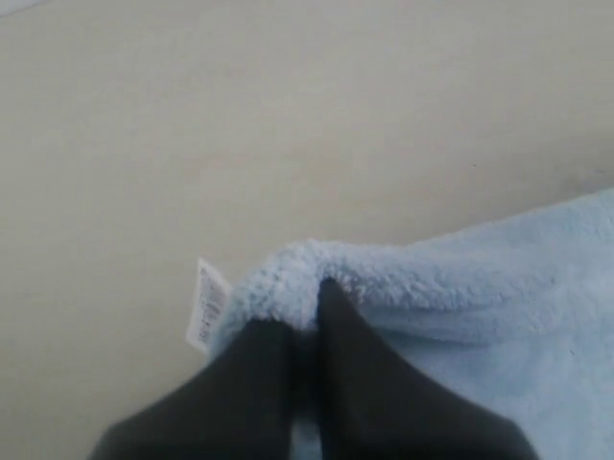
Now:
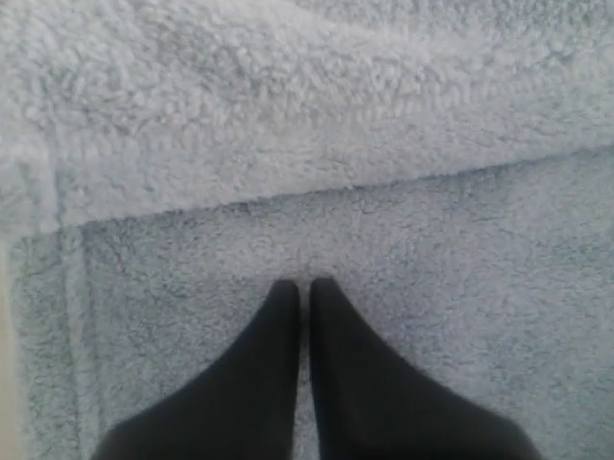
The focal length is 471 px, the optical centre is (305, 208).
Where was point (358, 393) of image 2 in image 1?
on the gripper
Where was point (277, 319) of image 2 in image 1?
on the gripper
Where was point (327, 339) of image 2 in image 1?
on the gripper
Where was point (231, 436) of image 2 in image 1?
on the gripper
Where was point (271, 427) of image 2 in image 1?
on the gripper
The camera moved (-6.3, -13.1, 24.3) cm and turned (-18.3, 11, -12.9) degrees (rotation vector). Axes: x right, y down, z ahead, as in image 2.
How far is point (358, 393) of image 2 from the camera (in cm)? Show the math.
In image 1: it moves with the camera, so can't triangulate
Estimated depth ≈ 6.6 cm
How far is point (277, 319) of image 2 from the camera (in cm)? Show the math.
In image 1: it moves with the camera, so can't triangulate
Estimated depth ≈ 9.3 cm
